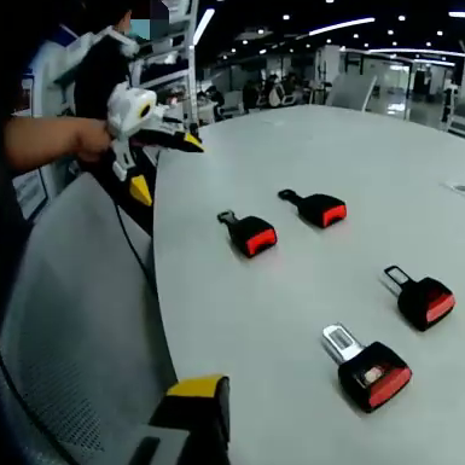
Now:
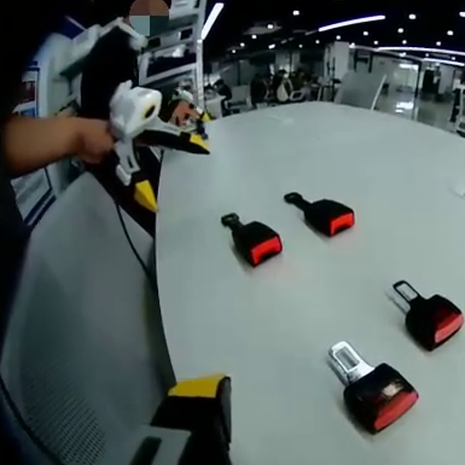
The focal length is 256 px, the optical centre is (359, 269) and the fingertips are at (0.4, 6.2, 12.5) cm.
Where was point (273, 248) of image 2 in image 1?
[268, 240]
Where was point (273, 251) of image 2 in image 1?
[268, 243]
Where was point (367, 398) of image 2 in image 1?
[361, 375]
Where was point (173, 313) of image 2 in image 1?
[171, 306]
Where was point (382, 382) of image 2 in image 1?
[375, 359]
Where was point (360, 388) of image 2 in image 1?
[354, 366]
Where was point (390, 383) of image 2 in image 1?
[384, 361]
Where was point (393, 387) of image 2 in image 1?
[386, 364]
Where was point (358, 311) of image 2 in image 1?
[350, 295]
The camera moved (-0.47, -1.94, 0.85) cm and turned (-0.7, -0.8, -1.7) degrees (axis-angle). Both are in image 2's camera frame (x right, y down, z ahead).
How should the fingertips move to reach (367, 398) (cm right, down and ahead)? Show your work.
In image 1: (361, 375)
Lens distortion: too large to triangulate
Estimated depth ≈ 18.1 cm
Right of the camera ≈ 0.6 cm
Down from the camera ≈ 9.9 cm
Offset = (right, down, depth) - fingertips = (0.6, 9.9, 18.1) - (0.4, 6.2, 12.5) = (0.2, 3.7, 5.6) cm
Is that point where the fingertips would close? no
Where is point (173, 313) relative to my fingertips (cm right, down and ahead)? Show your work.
In image 1: (171, 306)
Lens distortion: too large to triangulate
Estimated depth ≈ 24.6 cm
Right of the camera ≈ -22.5 cm
Down from the camera ≈ 5.3 cm
Offset = (right, down, depth) - fingertips = (-22.5, 5.3, 24.6) - (0.4, 6.2, 12.5) = (-22.9, -0.9, 12.1) cm
Is that point where the fingertips would close? no
